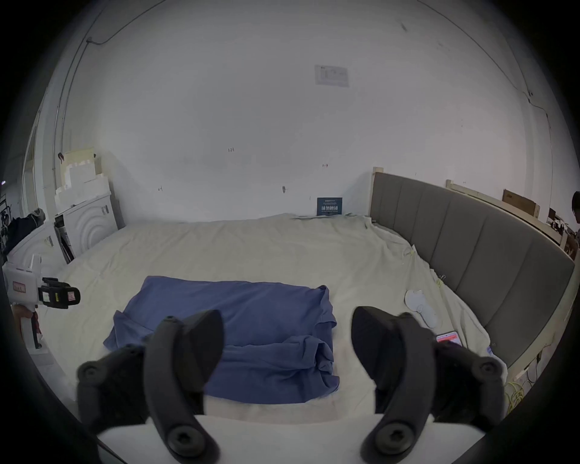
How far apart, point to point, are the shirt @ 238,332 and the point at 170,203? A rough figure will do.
122 centimeters
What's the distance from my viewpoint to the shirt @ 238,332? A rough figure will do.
35 centimeters
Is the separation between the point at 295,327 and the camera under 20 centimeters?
nope
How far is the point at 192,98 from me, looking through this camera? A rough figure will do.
82 centimeters
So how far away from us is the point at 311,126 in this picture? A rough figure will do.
95 centimeters
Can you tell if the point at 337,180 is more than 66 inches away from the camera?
nope
